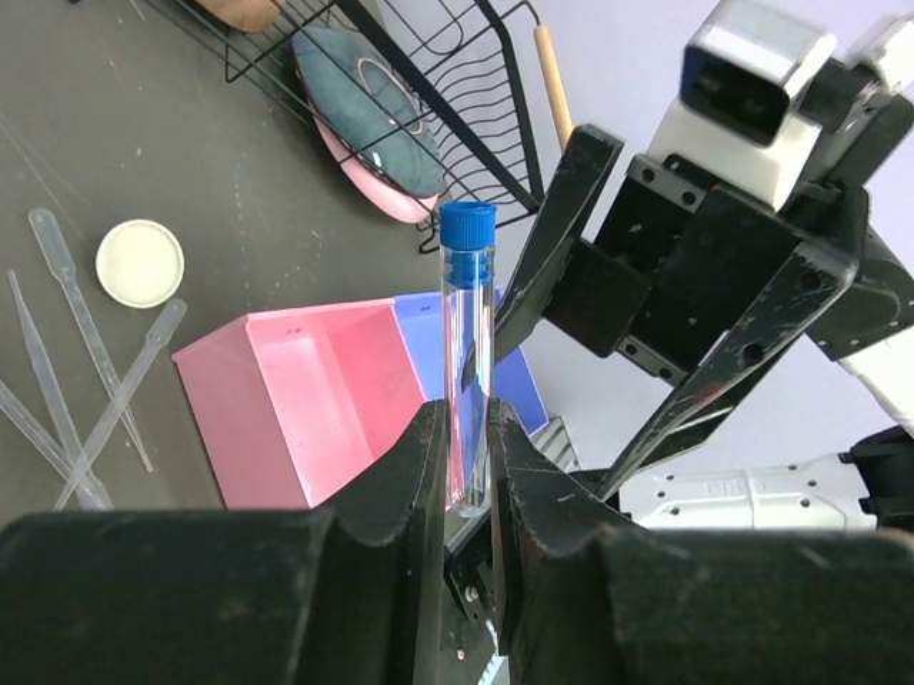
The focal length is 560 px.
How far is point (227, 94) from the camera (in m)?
0.464
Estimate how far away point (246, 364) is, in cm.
31.7
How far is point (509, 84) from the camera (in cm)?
72.8
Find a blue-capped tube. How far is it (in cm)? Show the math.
Location: (467, 328)
Opposite edges: (443, 358), (491, 358)
Apparent size = 491 − 443 = 48 px
True size ≈ 1.2 cm
Distance from the camera = focal length × true size ÷ apparent size = 560 × 1.2 ÷ 48 = 14.0 cm
